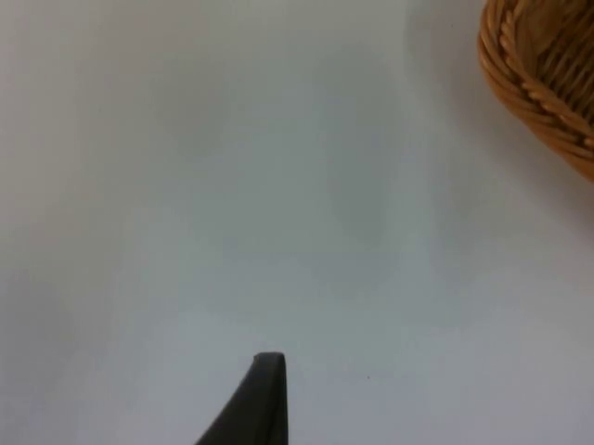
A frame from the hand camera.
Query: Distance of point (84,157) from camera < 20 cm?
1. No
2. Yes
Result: 1
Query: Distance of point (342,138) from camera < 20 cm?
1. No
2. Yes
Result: 1
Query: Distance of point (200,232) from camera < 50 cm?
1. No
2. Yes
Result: 2
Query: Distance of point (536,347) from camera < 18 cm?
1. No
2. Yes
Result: 1
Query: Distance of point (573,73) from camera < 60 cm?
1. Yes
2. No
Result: 1
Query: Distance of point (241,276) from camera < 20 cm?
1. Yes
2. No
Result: 2
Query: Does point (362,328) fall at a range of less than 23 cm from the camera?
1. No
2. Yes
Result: 1
